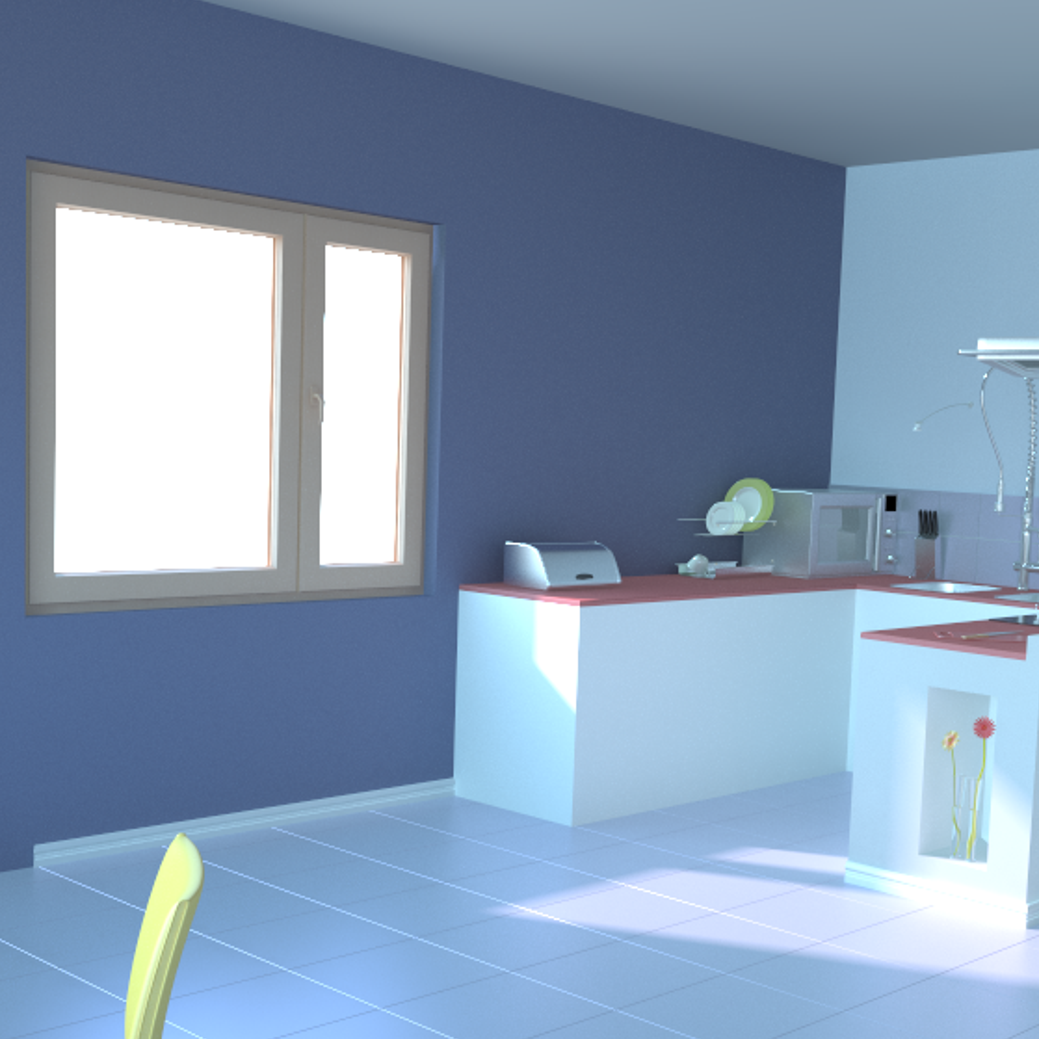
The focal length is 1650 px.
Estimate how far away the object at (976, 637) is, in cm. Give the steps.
Opposite edges: (936, 636), (1027, 636)
Real span ≈ 26.6 cm
Apparent span = 1027 - 936 = 91 px
Depth = focal length * real span / apparent span = 1650 * 26.6 / 91 = 482.3 cm
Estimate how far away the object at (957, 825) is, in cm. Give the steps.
Opposite edges: (949, 731), (961, 857)
Real span ≈ 36.5 cm
Apparent span = sqrt((961 - 949)^2 + (857 - 731)^2) = 127 px
Depth = focal length * real span / apparent span = 1650 * 36.5 / 127 = 474.2 cm
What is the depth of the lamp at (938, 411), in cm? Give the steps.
Opposite edges: (913, 429), (973, 402)
Real span ≈ 26.9 cm
Apparent span = sqrt((973 - 913)^2 + (429 - 402)^2) = 66 px
Depth = focal length * real span / apparent span = 1650 * 26.9 / 66 = 672.5 cm
